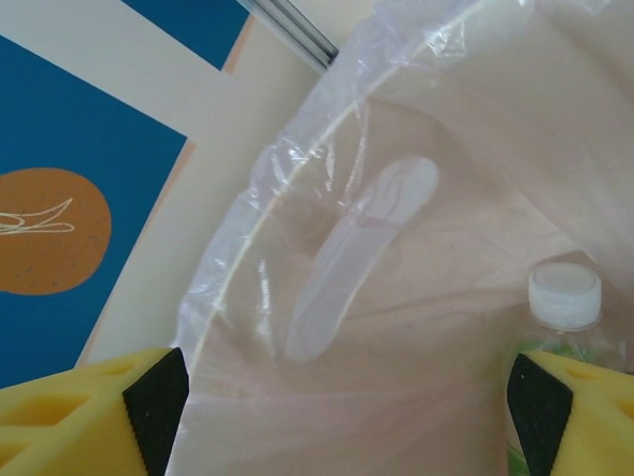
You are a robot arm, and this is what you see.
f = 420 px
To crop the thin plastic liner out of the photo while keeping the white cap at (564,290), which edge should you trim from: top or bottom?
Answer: top
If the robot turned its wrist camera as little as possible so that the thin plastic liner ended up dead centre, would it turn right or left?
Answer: right
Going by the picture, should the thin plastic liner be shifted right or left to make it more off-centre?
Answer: right
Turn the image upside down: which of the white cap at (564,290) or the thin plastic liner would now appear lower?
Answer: the thin plastic liner
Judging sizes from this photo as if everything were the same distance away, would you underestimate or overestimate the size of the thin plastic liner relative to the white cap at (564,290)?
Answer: overestimate
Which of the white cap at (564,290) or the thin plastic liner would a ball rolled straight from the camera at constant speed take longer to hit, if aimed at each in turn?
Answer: the white cap
